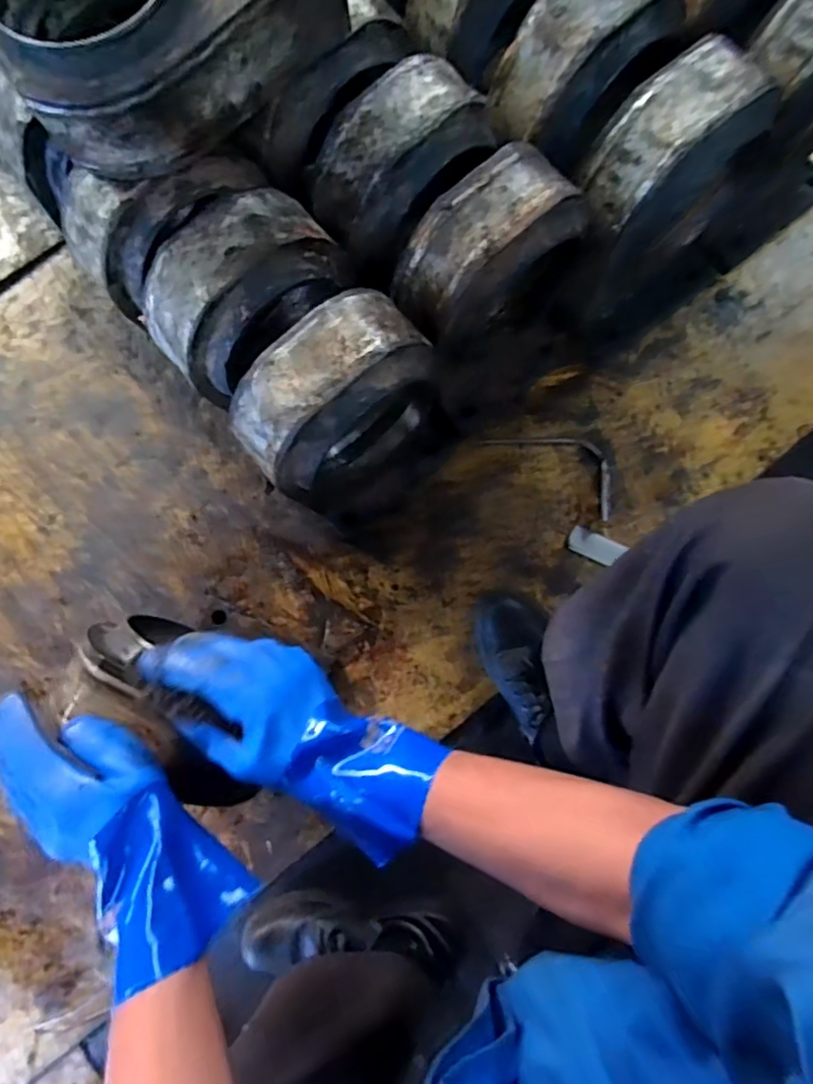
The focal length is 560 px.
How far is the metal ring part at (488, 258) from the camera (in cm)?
62.9
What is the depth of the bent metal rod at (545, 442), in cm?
80.2
